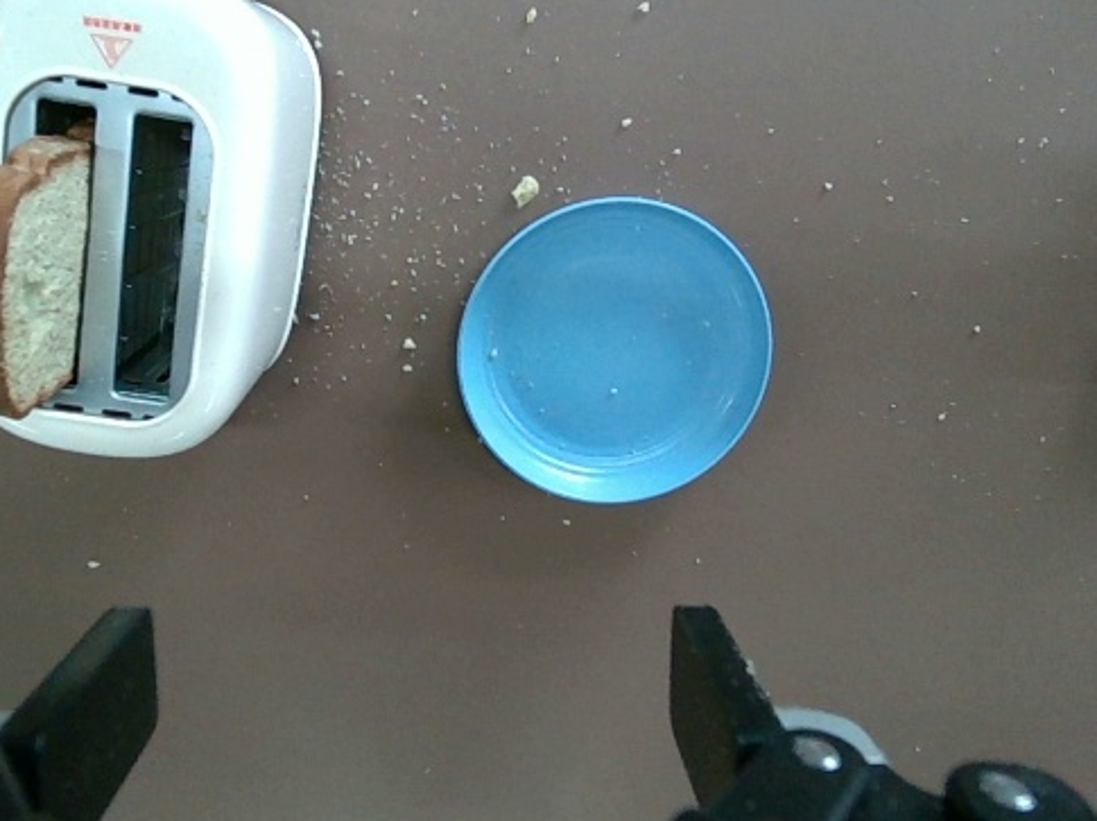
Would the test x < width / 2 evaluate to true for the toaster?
Yes
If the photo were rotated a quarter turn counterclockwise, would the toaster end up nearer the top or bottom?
Bottom
